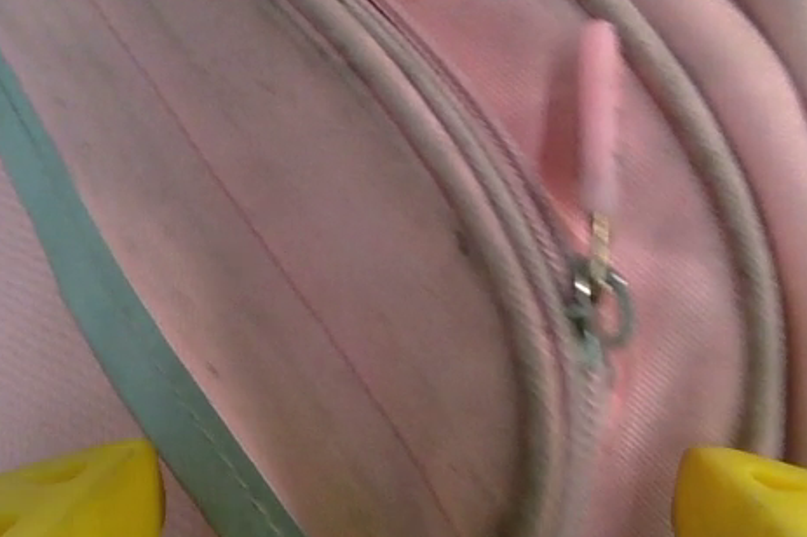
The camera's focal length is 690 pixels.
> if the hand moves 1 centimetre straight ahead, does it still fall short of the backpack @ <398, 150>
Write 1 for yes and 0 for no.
1
